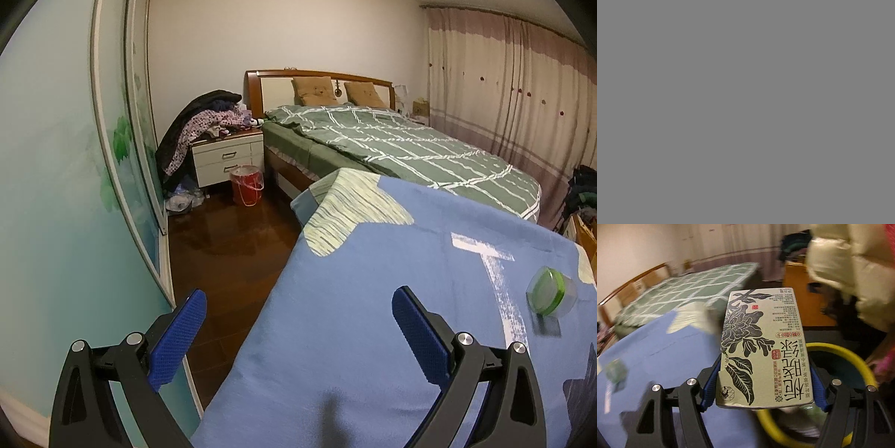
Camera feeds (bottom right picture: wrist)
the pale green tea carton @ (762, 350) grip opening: 69 millimetres
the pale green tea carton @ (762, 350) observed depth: 102 millimetres
